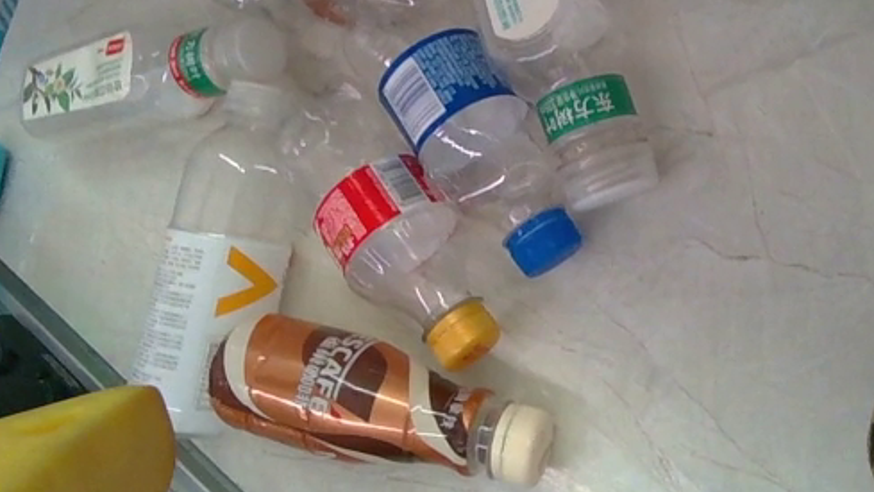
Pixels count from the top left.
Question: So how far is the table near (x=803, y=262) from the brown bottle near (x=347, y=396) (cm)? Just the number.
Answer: 20.0

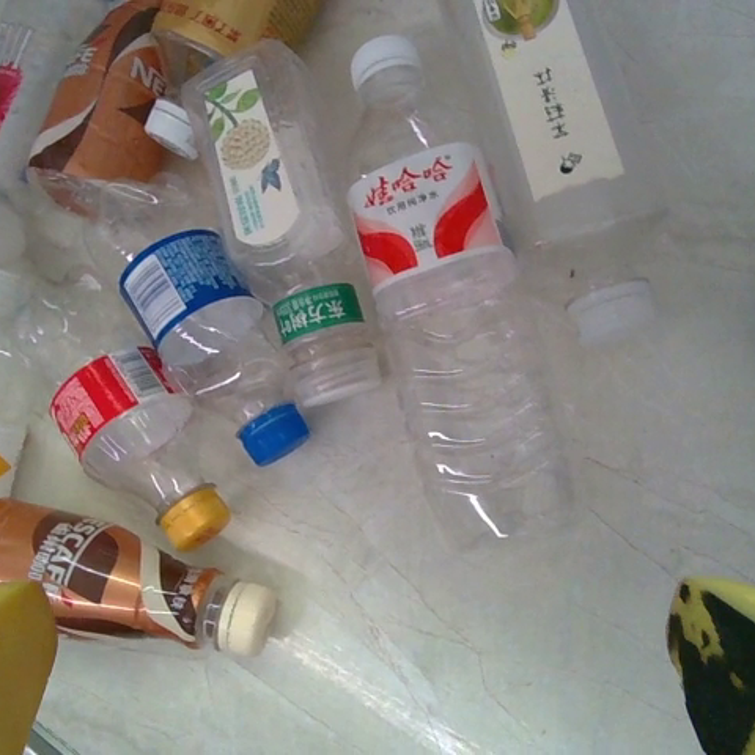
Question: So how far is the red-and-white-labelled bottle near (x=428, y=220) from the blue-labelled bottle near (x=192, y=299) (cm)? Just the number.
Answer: 11.2

